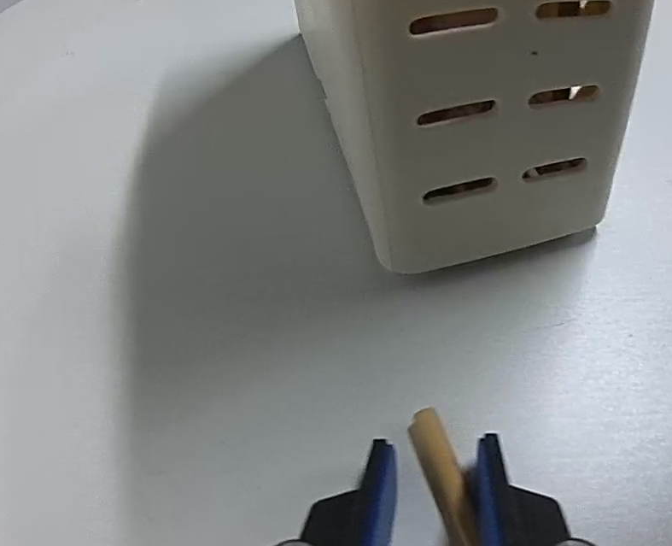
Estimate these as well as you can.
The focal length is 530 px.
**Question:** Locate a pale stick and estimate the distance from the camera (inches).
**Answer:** 441,470, 4.6 inches

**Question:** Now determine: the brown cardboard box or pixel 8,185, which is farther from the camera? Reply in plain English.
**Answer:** I don't see the brown cardboard box anywhere in the frame.

